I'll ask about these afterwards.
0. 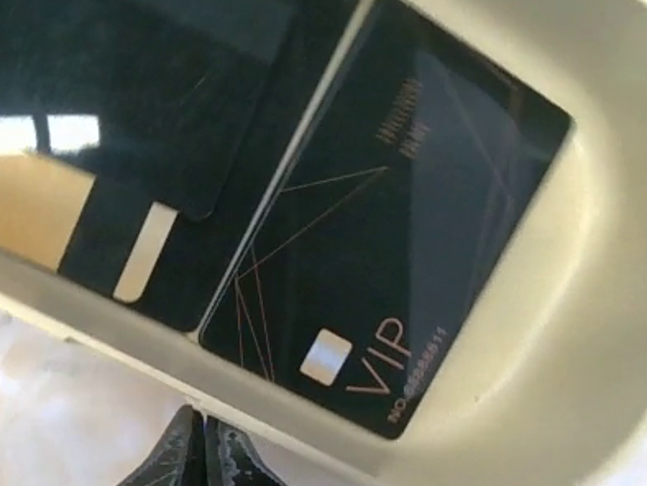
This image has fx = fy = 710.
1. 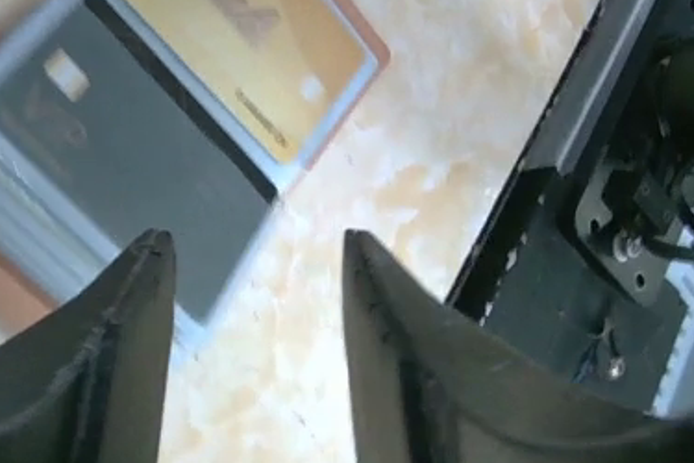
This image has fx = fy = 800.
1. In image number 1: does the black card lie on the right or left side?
left
